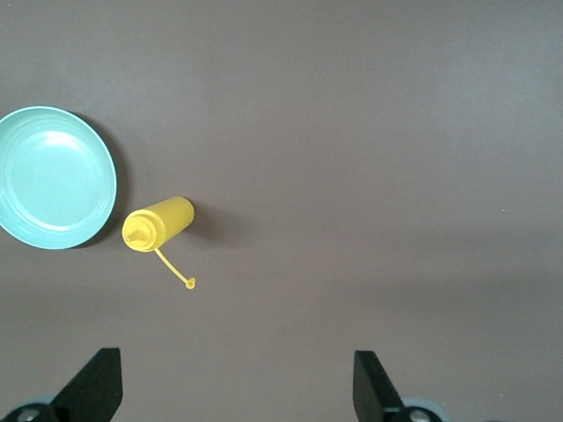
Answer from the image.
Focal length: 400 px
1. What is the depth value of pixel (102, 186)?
Around 55.4 centimeters
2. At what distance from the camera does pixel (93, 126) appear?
Around 55.1 centimeters
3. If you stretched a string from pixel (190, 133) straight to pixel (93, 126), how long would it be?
Around 14.0 centimeters
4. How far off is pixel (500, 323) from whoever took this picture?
Around 58.3 centimeters
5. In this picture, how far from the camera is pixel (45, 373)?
Around 61.5 centimeters
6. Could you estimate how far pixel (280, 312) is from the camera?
Around 58.7 centimeters
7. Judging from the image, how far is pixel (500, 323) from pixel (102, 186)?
Around 60.5 centimeters
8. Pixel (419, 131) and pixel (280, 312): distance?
Around 32.1 centimeters
